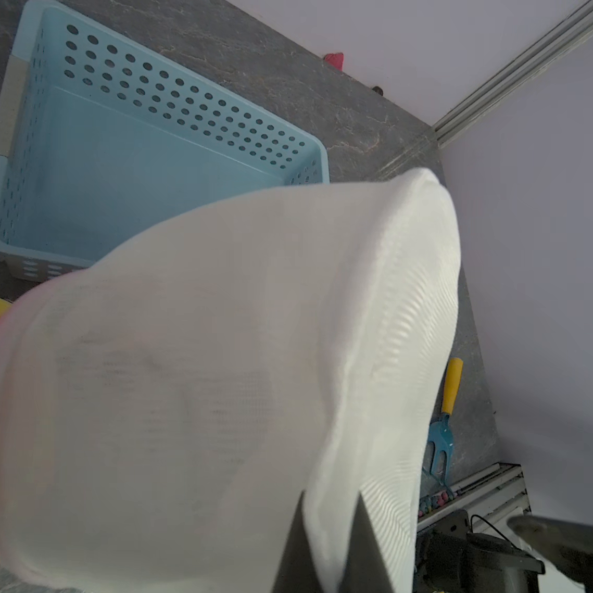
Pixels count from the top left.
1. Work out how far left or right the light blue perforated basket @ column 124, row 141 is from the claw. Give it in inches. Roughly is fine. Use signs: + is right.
-8
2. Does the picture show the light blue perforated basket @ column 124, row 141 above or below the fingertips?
above
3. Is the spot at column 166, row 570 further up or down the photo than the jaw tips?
down
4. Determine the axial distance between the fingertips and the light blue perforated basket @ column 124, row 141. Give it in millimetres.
348
